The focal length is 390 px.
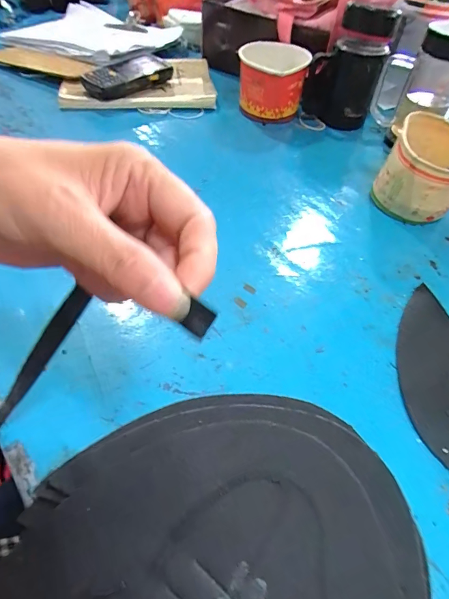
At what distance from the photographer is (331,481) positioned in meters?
0.215

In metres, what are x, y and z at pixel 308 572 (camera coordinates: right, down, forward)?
(0.040, 0.130, 0.186)

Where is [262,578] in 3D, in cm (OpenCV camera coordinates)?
(1.7, 12.9, 18.0)

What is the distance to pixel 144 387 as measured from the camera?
0.319m

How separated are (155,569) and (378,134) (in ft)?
2.243

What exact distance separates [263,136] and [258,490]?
569 mm

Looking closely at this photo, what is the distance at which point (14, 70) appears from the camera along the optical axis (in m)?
0.680

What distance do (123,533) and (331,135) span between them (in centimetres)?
62.9

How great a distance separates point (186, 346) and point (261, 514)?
16.9 centimetres

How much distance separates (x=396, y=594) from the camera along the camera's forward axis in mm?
187

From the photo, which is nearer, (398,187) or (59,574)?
(59,574)

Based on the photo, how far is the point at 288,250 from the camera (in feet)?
1.444

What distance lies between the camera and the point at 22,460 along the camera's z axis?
0.897 feet

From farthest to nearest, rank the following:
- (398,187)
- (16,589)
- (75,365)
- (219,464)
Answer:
(398,187)
(75,365)
(219,464)
(16,589)

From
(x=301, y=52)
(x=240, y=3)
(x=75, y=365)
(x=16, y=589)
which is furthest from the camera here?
(x=240, y=3)

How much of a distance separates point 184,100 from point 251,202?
26.6 cm

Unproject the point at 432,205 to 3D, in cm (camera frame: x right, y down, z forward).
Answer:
(24.6, -11.1, 46.1)

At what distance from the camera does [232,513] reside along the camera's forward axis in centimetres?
19.8

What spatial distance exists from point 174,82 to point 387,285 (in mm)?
530

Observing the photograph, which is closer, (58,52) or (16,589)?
(16,589)

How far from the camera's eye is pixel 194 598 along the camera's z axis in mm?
170

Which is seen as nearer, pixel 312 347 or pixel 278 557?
pixel 278 557

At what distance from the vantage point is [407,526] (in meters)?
0.210
